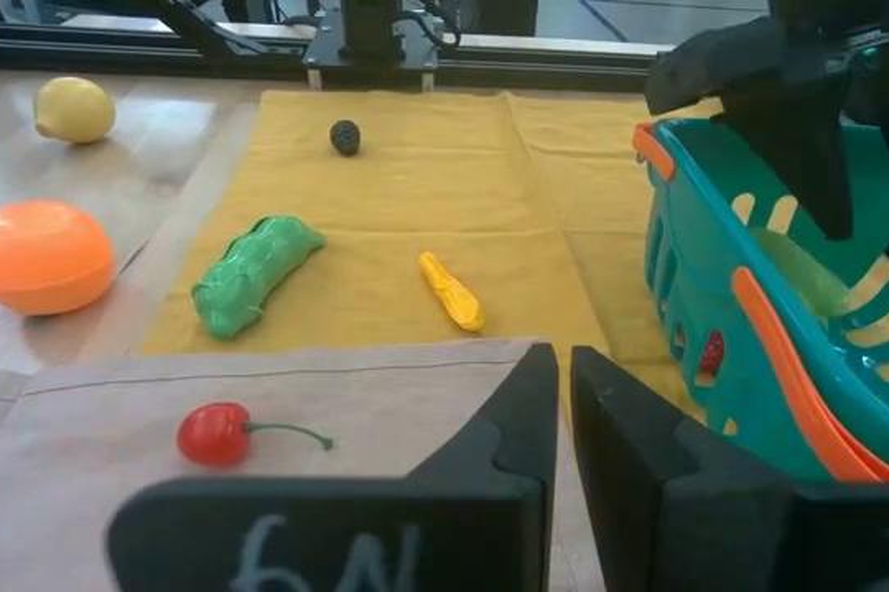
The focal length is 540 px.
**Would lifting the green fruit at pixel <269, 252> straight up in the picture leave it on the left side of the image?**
yes

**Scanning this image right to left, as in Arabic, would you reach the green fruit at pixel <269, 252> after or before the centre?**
after

